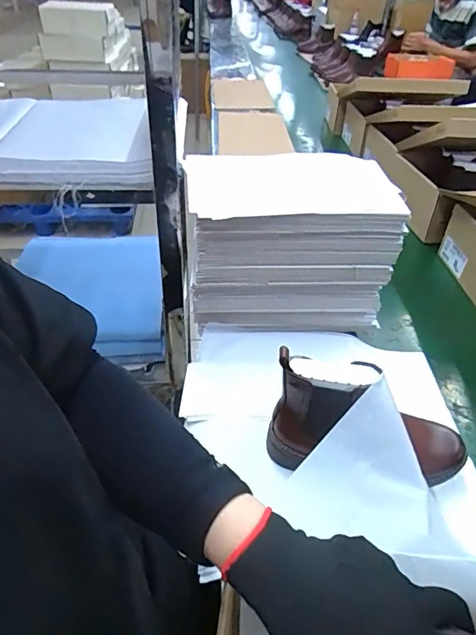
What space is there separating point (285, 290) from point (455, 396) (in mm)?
320

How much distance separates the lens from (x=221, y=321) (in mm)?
738

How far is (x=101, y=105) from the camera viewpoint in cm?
93.3

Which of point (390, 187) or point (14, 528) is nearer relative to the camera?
point (14, 528)

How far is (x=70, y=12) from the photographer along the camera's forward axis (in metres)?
2.092

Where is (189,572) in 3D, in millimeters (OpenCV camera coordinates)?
(-52, 275, 480)

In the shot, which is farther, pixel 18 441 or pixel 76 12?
pixel 76 12

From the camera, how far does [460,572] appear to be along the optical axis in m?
0.317

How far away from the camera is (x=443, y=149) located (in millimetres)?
1100

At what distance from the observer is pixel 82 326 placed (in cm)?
35.2

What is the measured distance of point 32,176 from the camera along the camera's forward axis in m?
0.707

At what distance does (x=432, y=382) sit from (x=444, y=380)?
4.6 cm

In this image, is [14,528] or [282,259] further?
[282,259]

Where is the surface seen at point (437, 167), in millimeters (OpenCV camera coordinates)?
(505, -380, 1123)

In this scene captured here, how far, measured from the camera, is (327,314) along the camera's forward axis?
0.730m

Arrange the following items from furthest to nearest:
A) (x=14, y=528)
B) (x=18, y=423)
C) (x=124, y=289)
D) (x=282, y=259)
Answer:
(x=124, y=289), (x=282, y=259), (x=18, y=423), (x=14, y=528)

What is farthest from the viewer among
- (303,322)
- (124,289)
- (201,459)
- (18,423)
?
(124,289)

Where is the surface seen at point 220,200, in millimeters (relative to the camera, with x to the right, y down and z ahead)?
(-31, -209, 795)

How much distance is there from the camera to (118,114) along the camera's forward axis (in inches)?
36.54

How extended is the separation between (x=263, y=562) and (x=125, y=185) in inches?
23.76

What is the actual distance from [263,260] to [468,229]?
0.637m

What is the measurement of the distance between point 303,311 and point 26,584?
1.857ft

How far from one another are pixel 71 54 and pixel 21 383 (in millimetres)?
2438
